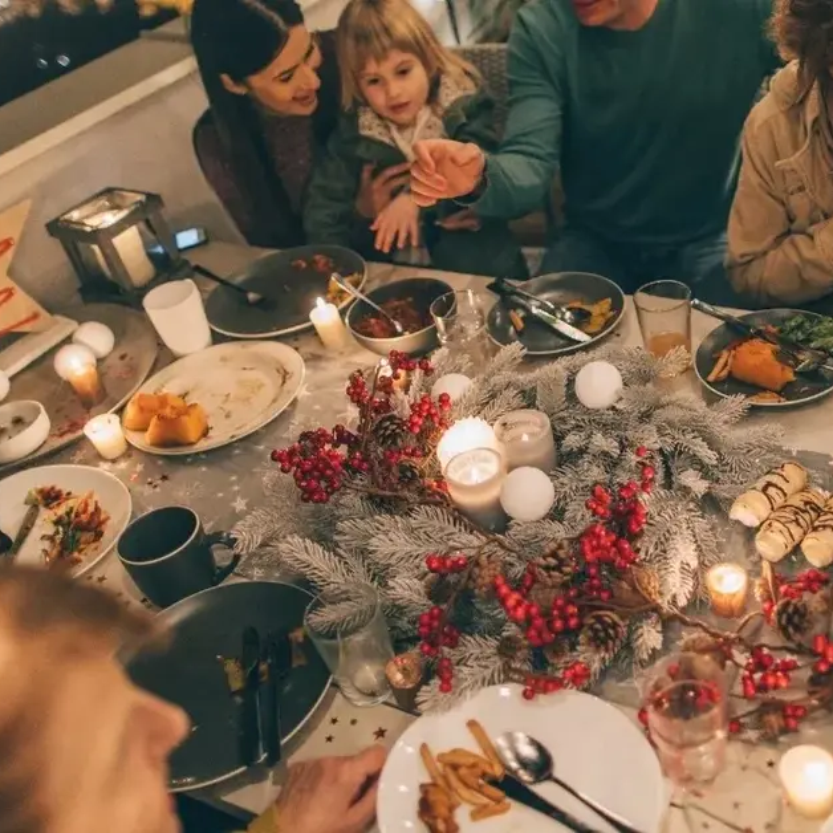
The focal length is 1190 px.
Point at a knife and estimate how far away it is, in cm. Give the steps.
Location: (248, 699)
Opposite edges: (247, 764), (250, 628)
Size in the image = √((250 − 247)² + (764 − 628)²) = 136 px
Real size ≈ 12.5 cm
Depth = focal length × real size ÷ size in the image = 1190 × 12.5 ÷ 136 = 109.4 cm
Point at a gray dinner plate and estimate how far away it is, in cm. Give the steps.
Location: (277, 292)
Opposite edges: (208, 324), (360, 256)
Size in the image = √((360 − 208)² + (324 − 256)²) = 167 px
Real size ≈ 23.8 cm
Depth = focal length × real size ÷ size in the image = 1190 × 23.8 ÷ 167 = 169.6 cm
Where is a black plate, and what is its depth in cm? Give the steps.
Location: (207, 674)
Opposite edges: (171, 791), (265, 581)
Size in the image = √((265 − 171)² + (791 − 581)²) = 230 px
Real size ≈ 22.1 cm
Depth = focal length × real size ÷ size in the image = 1190 × 22.1 ÷ 230 = 114.3 cm
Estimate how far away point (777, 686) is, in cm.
99.3
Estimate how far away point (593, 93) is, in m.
1.96
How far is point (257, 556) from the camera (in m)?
1.27
